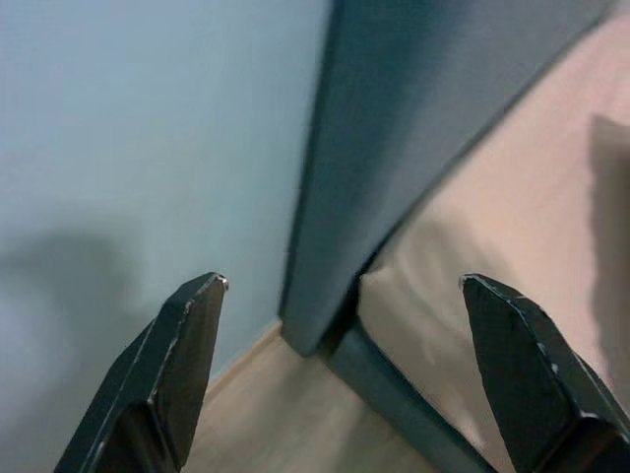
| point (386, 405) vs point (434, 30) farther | point (386, 405) |
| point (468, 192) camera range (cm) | 54.7 |
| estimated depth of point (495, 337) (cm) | 9.3 |
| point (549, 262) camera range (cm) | 48.2 |
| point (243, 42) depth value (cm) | 22.8 |
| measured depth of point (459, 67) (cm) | 28.3 |
